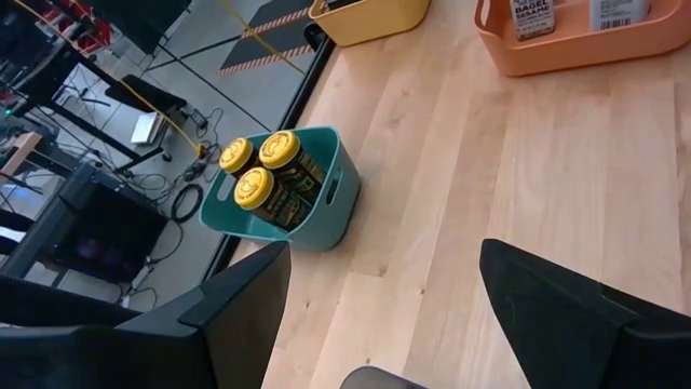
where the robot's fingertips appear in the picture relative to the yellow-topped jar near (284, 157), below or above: below
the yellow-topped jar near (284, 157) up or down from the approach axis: down
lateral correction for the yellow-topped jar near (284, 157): left
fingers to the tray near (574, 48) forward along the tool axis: 29.1 centimetres
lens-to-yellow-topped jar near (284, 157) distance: 39.3 centimetres
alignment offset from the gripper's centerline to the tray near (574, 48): right by 22.2 centimetres / up by 7.8 centimetres
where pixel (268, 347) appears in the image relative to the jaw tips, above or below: below
